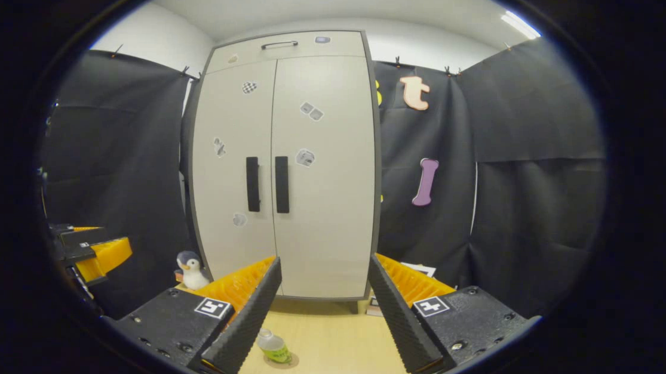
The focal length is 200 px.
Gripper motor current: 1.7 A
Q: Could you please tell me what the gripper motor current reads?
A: 1.7 A
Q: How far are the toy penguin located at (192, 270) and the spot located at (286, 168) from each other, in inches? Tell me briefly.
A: Roughly 26 inches in a straight line.
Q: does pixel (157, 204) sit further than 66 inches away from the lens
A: no
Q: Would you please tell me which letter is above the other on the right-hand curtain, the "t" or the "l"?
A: The "t" is above the "l".
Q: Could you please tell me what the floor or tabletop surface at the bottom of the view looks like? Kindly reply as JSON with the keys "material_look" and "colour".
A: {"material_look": "wood", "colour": "light yellowish brown"}
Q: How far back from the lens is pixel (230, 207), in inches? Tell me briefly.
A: 17 inches, roughly.
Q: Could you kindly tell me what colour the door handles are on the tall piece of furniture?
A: The door handles are black.
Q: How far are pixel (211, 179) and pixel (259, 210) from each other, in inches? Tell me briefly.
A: ~7 inches
